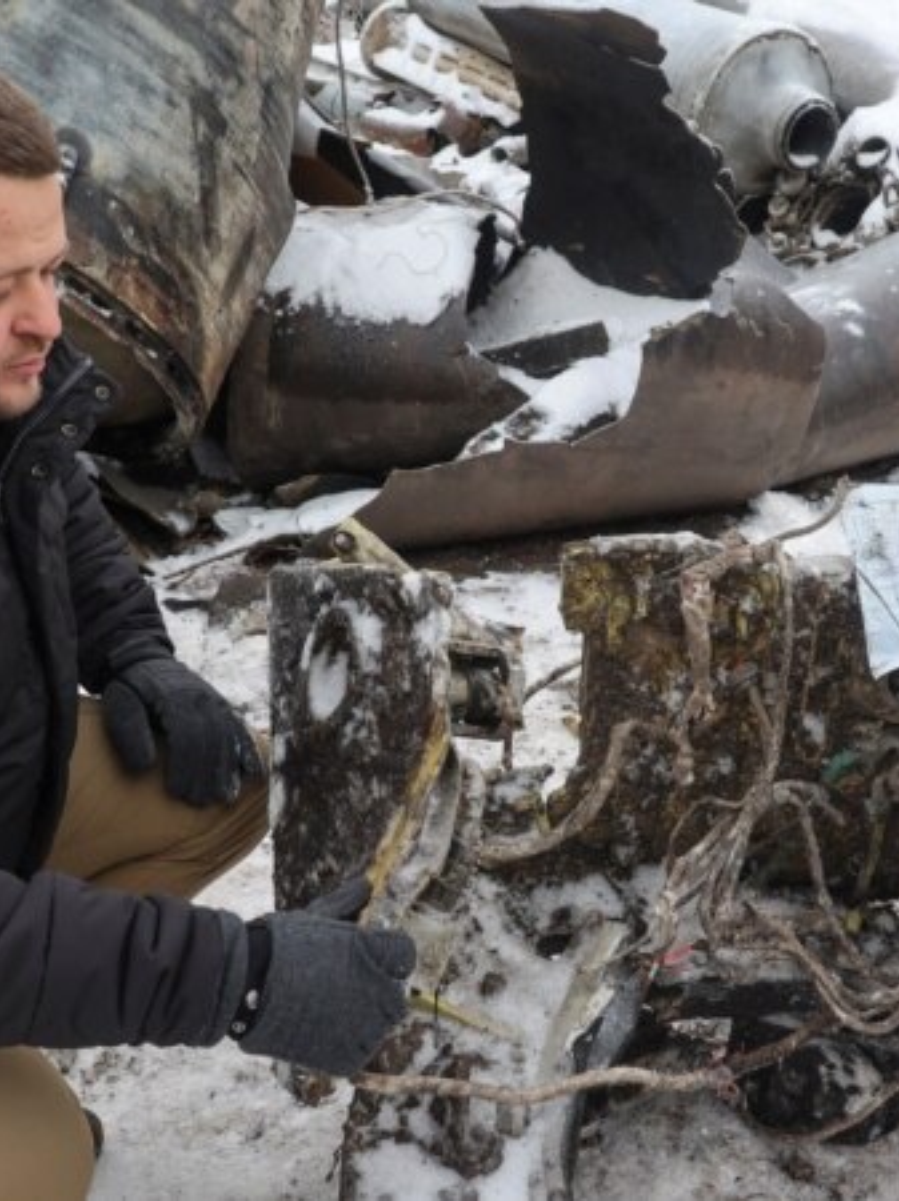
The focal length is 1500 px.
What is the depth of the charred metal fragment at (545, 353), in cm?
374.0
